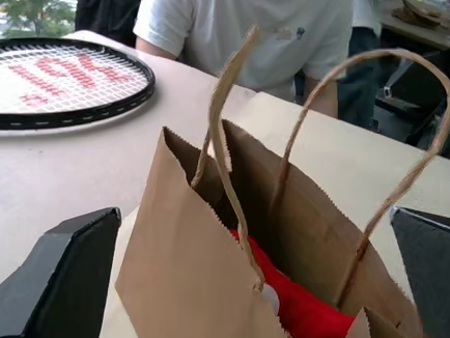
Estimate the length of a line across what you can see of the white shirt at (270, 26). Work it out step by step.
Real size ~ 48.7 cm
Endpoints: (134, 26), (350, 26)
Size in the image = 350 - 134 = 216 px
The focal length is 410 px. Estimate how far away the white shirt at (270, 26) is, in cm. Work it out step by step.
Distance from the camera = focal length * real size / size in the image = 410 * 48.7 / 216 = 92.4 cm
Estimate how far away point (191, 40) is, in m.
0.904
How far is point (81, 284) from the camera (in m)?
0.078
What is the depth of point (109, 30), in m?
0.860
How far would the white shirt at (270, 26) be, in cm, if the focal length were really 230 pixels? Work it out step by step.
Distance from the camera = focal length * real size / size in the image = 230 * 48.7 / 216 = 51.9 cm
